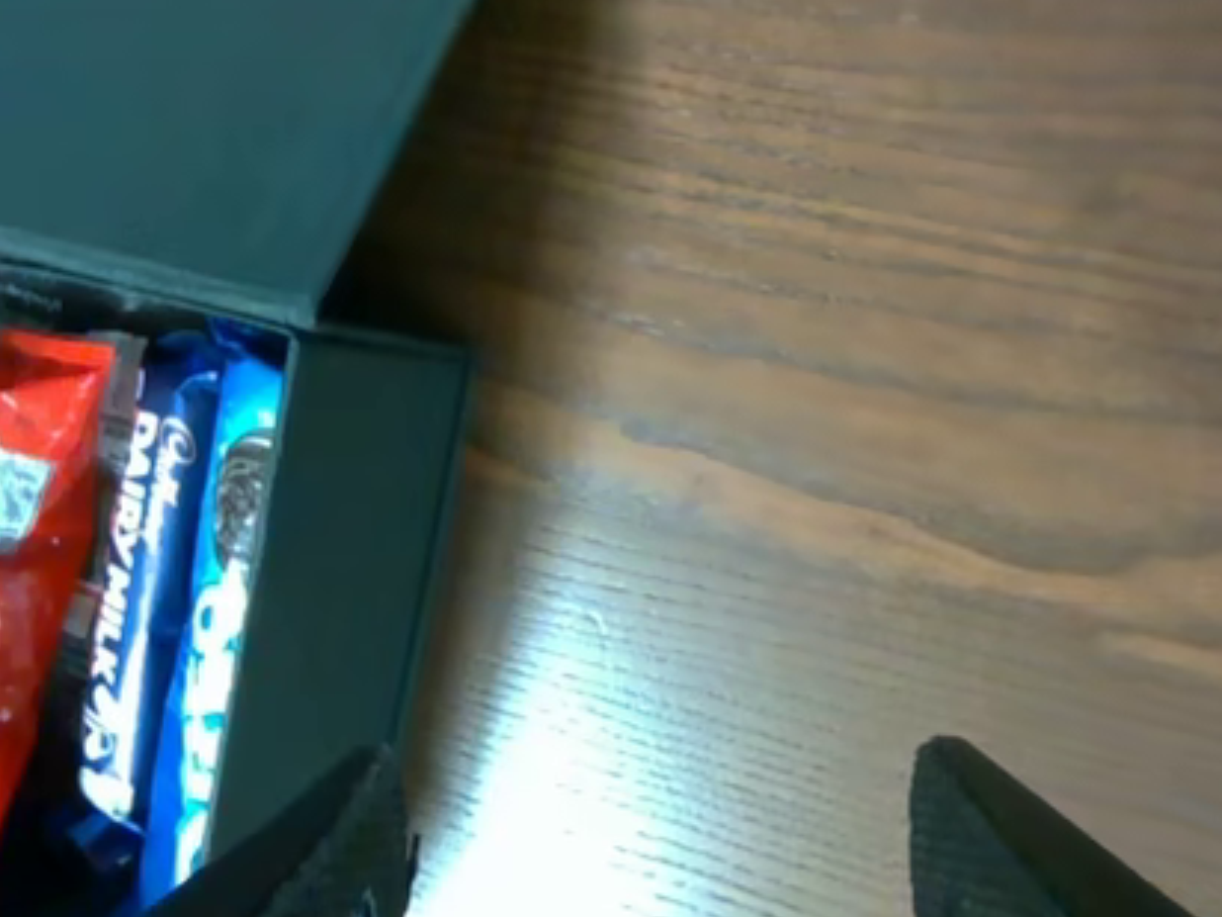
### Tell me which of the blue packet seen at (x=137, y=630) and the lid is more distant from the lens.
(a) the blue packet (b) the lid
a

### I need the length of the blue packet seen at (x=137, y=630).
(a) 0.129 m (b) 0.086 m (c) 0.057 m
a

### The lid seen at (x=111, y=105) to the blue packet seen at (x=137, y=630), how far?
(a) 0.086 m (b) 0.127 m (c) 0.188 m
b

